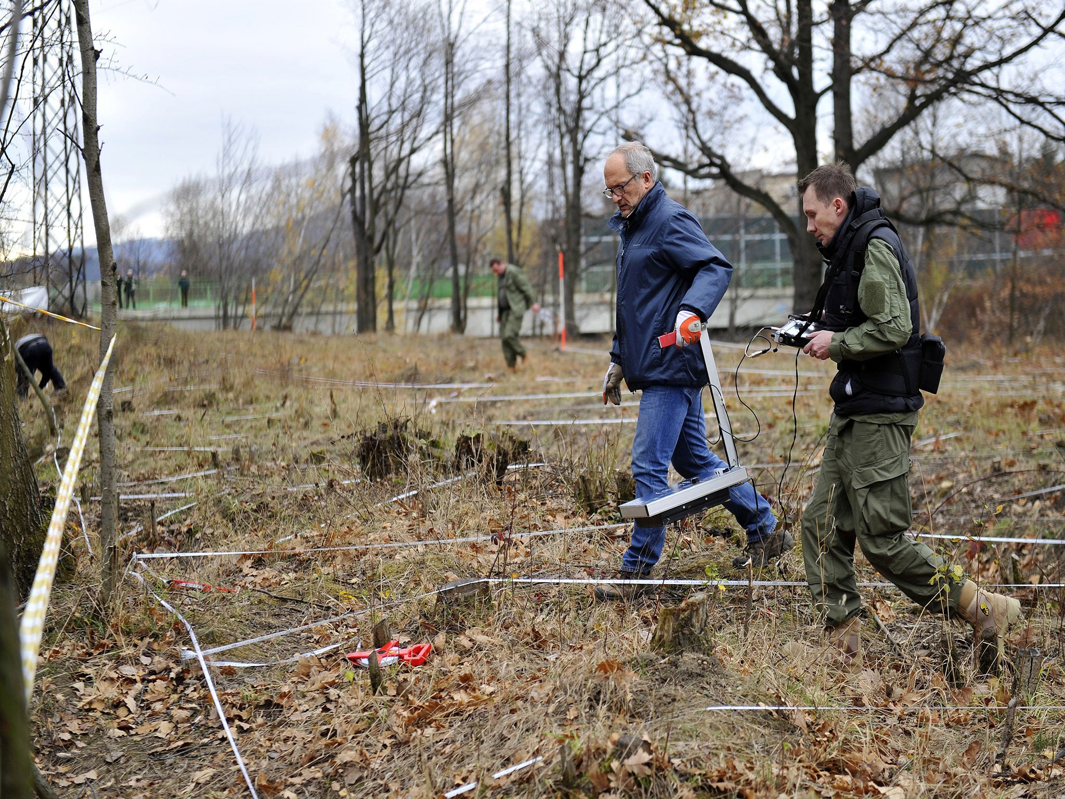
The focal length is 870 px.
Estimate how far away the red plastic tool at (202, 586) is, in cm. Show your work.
Edges: (167, 582), (236, 592)
Physical size parallel to the image plane: about 36.5 cm
Size in the image = sqrt((236 - 167)^2 + (592 - 582)^2) = 70 px
Depth = focal length * physical size / size in the image = 870 * 36.5 / 70 = 453.6 cm
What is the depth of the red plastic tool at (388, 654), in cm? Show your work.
Edges: (347, 654), (430, 652)
Physical size parallel to the image plane: about 35.9 cm
Size in the image = sqrt((430 - 347)^2 + (654 - 652)^2) = 83 px
Depth = focal length * physical size / size in the image = 870 * 35.9 / 83 = 376.3 cm
